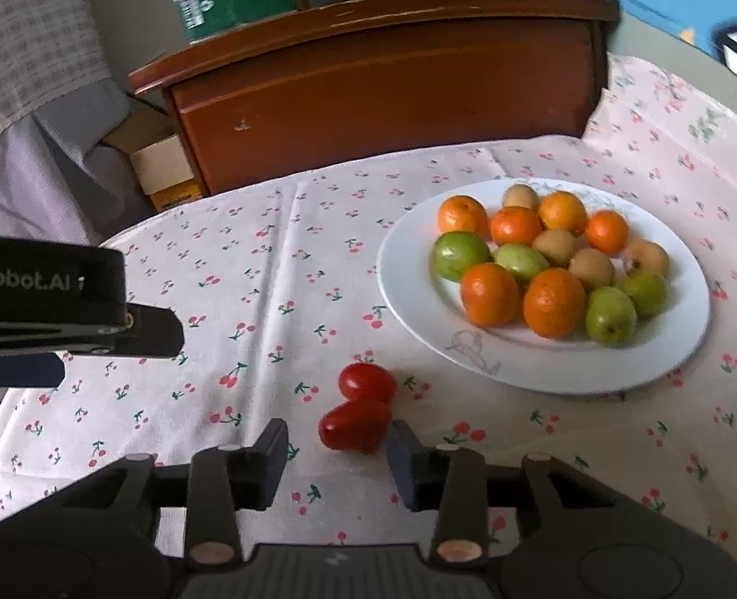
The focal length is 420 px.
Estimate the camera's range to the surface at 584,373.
around 16.4 cm
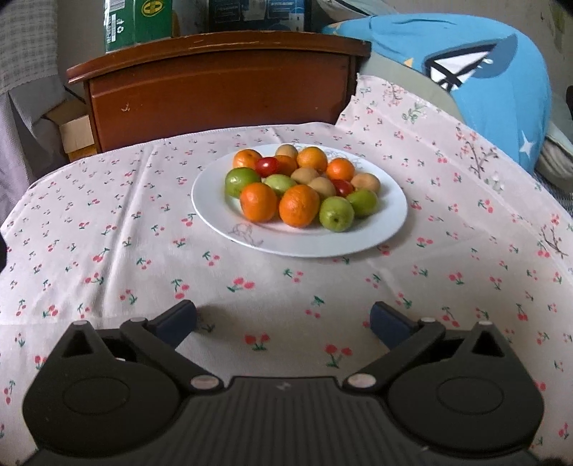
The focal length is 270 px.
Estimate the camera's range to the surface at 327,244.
around 18.5 cm
